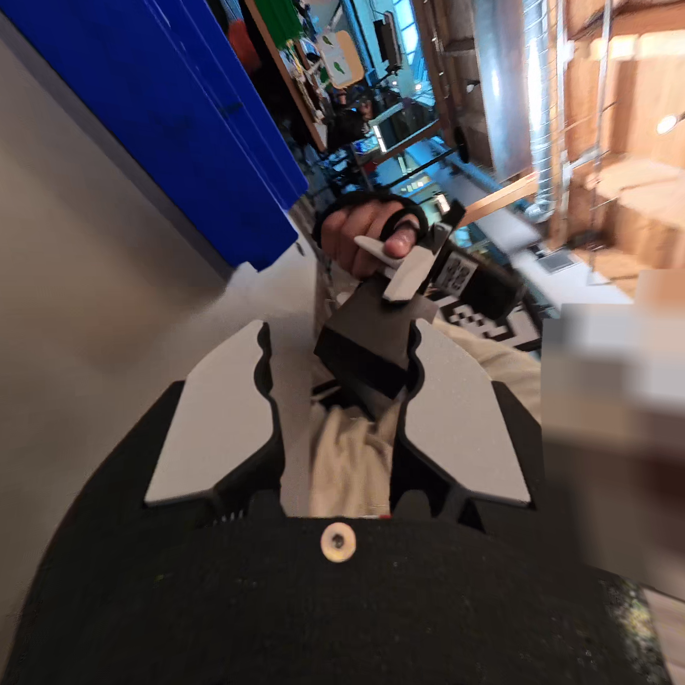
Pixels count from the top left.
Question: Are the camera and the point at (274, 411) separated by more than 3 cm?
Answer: Yes

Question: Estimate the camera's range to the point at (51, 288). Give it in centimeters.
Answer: 17.7 cm

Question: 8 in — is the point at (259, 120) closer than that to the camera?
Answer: No

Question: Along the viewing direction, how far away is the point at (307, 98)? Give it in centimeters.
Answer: 131.5 cm

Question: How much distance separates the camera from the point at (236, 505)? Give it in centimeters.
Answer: 6.6 cm

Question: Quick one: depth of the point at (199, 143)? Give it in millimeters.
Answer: 269 mm

